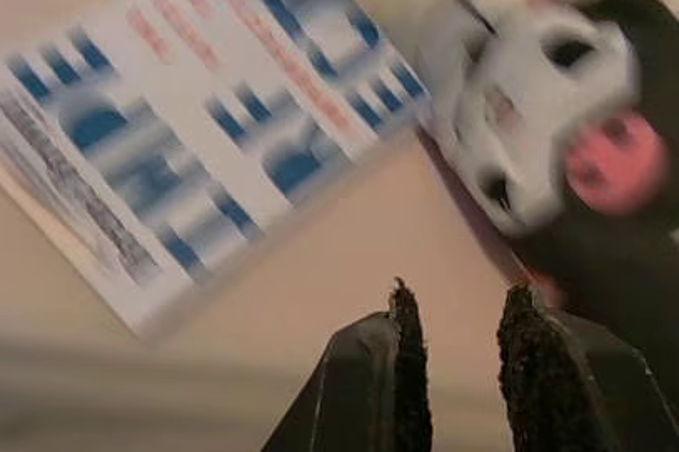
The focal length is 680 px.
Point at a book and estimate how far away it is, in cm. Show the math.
Pixel: (160, 129)
Opposite edges: (104, 5), (284, 223)
Apparent size = √((284 − 104)² + (223 − 5)²) = 283 px
Physical size ≈ 13.8 cm
Distance = focal length × physical size / apparent size = 680 × 13.8 / 283 = 33.2 cm
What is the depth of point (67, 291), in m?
0.299
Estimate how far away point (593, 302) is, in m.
0.275
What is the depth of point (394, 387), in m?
0.073
